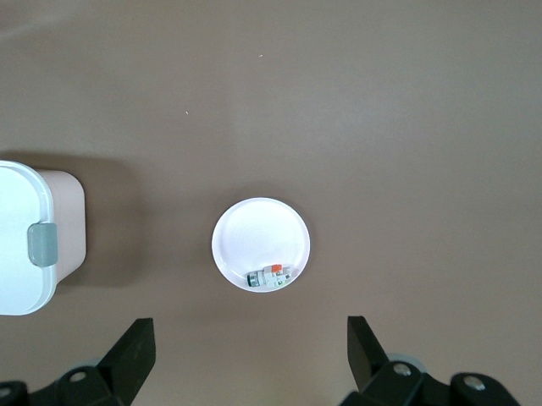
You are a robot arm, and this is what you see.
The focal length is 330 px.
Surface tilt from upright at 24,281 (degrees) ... 89
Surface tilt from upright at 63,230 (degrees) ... 18
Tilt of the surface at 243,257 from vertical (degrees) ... 88
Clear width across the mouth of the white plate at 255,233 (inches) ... 7
